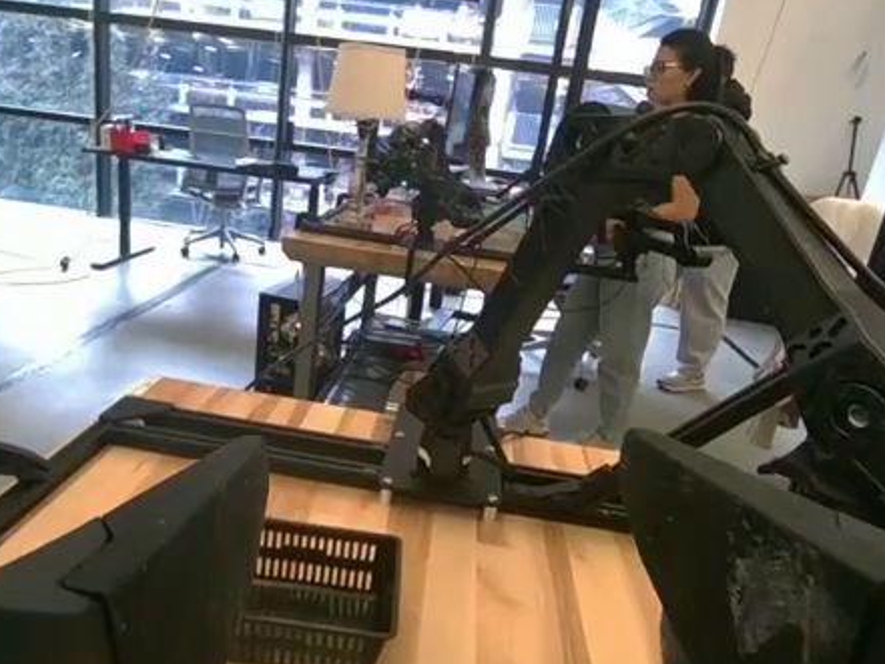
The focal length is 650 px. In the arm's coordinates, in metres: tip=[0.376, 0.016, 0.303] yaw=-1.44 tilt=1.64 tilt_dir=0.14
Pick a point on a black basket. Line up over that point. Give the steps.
Black basket: pixel (312, 596)
Spot straight below the gripper: below the image
Offset right in the image ≈ -0.041 m
Offset up in the image ≈ 0.338 m
Image right, in the arm's axes = (cos(yaw), sin(yaw)) = (cos(-1.44), sin(-1.44)) = (0.130, -0.991)
Image up, in the arm's axes = (-sin(yaw), cos(yaw)) = (0.991, 0.130)
Move = offset right × image right + offset up × image up = -0.041 × (0.130, -0.991) + 0.338 × (0.991, 0.130) = (0.330, 0.085) m
New position = tip + move = (0.376, 0.016) + (0.330, 0.085) = (0.706, 0.101) m
Length of the move = √(0.330² + 0.085²) = 0.341 m
Lined up before moving (within 0.02 m)? 0.341 ≥ 0.02, so no
